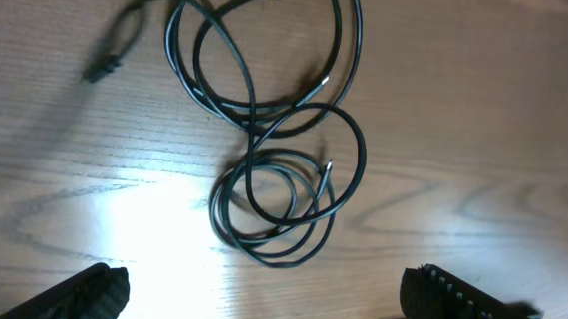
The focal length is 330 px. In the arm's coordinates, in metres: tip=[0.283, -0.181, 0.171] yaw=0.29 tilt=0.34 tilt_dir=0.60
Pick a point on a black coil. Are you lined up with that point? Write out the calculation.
Black coil: pixel (258, 118)
Spot straight below the gripper: (192, 135)
Gap right in the picture ≈ 0.053 m
Gap up in the picture ≈ 0.011 m
Picture right, in the arm's axes = (cos(yaw), sin(yaw)) = (cos(0.29), sin(0.29)) = (0.958, 0.286)
Picture up, in the arm's axes = (-sin(yaw), cos(yaw)) = (-0.286, 0.958)
Move = gap right · picture right + gap up · picture up = 0.053 · (0.958, 0.286) + 0.011 · (-0.286, 0.958) = (0.048, 0.026) m
Target = tip + move = (0.283, -0.181) + (0.048, 0.026) = (0.331, -0.155) m
Distance to move = √(0.048² + 0.026²) = 0.055 m
Lined up (within 0.02 m)? 0.055 ≥ 0.02, so no
